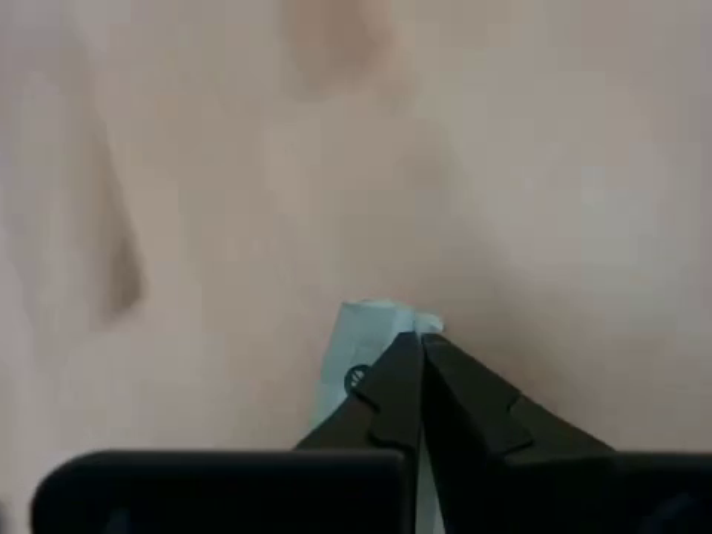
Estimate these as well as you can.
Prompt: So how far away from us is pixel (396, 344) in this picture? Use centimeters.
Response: Approximately 10 cm.

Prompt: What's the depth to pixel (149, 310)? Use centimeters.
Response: About 14 cm.

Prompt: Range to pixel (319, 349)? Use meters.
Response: It's about 0.13 m away.

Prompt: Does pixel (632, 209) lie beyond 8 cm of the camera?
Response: Yes

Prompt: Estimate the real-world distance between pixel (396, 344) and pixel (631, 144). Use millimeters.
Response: That's roughly 70 mm.

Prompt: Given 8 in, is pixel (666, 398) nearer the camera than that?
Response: Yes

